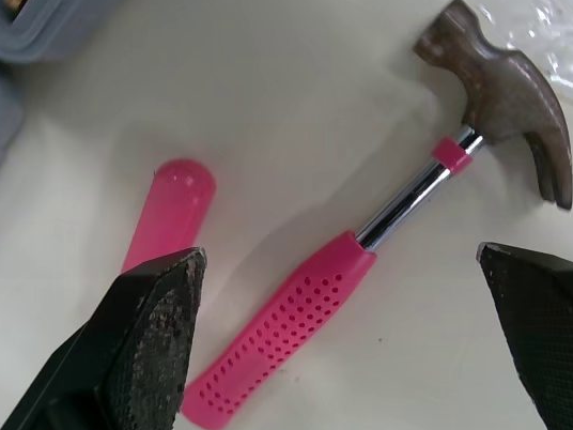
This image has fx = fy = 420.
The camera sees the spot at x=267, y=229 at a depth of 0.155m.
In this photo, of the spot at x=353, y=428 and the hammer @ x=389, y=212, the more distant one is the spot at x=353, y=428.
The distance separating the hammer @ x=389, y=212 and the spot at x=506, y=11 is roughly 0.072m.
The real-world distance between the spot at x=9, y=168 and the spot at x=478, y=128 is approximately 0.167m.
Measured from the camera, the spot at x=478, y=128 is 0.128m away.
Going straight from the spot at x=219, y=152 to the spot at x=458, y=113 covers 0.082m.
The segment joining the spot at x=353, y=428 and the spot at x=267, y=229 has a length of 0.089m.
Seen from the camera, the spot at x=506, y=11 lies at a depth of 0.126m.
